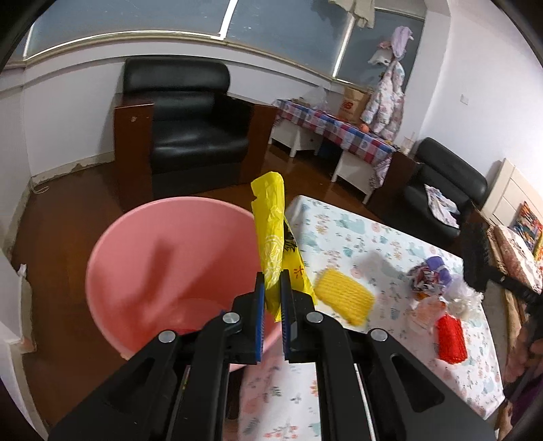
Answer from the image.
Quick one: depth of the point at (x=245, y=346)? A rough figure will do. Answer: approximately 0.07 m
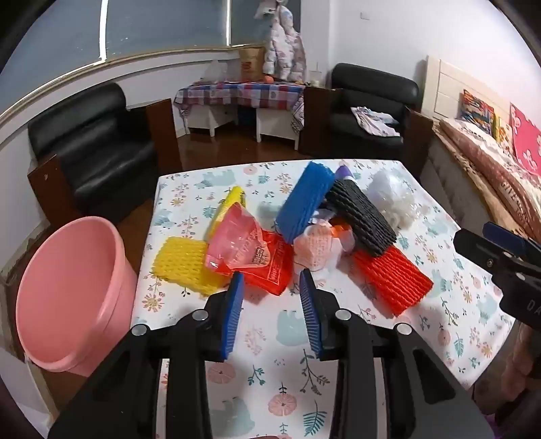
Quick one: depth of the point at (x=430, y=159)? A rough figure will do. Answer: approximately 1.00 m
